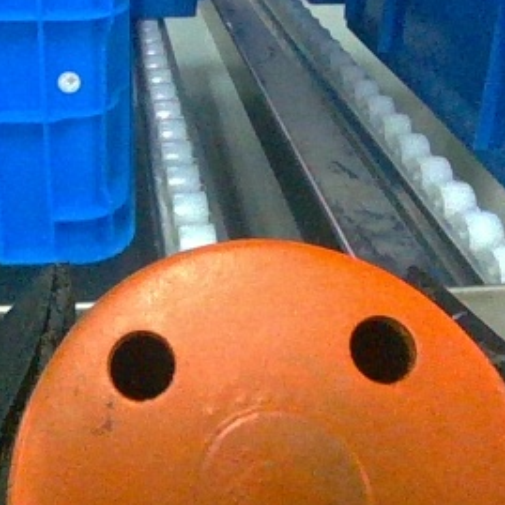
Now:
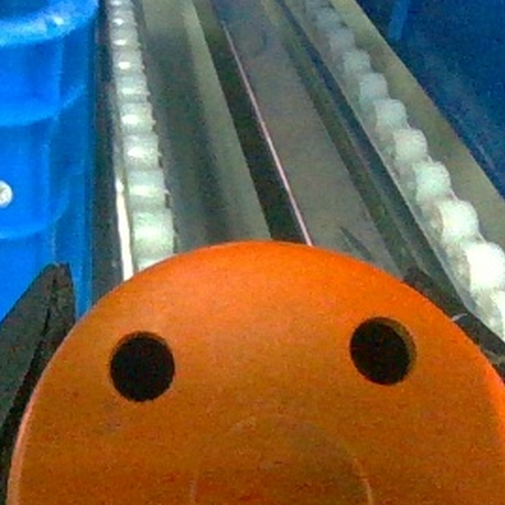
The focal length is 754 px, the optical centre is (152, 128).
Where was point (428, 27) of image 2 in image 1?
[408, 36]
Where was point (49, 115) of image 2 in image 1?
[107, 16]
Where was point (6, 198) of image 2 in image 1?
[76, 86]
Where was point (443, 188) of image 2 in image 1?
[424, 152]
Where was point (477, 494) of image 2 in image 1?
on the gripper
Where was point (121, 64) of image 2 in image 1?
[153, 81]
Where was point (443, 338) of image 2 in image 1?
on the gripper
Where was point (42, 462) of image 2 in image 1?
on the gripper
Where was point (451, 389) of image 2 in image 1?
on the gripper
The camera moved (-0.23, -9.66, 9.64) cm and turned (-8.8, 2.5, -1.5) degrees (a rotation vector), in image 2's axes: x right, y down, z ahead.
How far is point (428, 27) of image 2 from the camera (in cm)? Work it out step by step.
Match in image 1: (408, 36)
Lens distortion: small
Corrected for the turn = (408, 36) rotated by (8.8, -2.5, 1.5) degrees = (383, -76)
Disparity in y = -76 - 27 = -103 px
Pixels from centre = -76 - 128 = -204 px
Depth = (focal length * move down - pixels from centre * move ahead) / disparity = (754 * (-9.66) - (-204) * 9.64) / (-103) = (-7283.64 - (-1966.56)) / (-103) = -5317.08 / (-103) = 51.6 cm
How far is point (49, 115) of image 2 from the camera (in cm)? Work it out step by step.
Match in image 1: (107, 16)
Lens distortion: small
Corrected for the turn = (107, 16) rotated by (8.8, -2.5, 1.5) degrees = (76, -108)
Disparity in y = -108 - 115 = -223 px
Pixels from centre = -108 - 128 = -236 px
Depth = (focal length * move down - pixels from centre * move ahead) / disparity = (754 * (-9.66) - (-236) * 9.64) / (-223) = (-7283.64 - (-2275.04)) / (-223) = -5008.6 / (-223) = 22.5 cm
